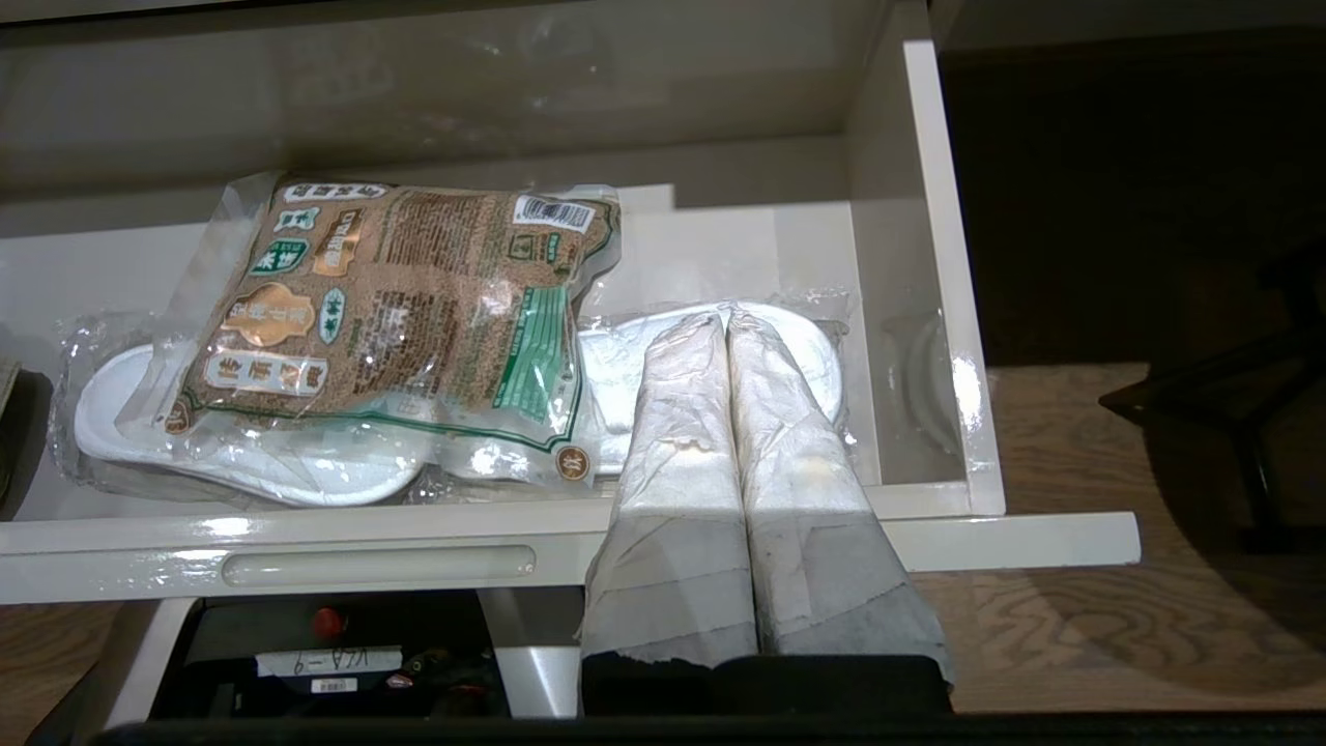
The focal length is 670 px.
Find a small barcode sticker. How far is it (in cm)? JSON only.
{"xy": [568, 216], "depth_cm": 46.9}
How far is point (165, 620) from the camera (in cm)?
60.6
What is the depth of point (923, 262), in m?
0.35
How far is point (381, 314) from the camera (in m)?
0.44
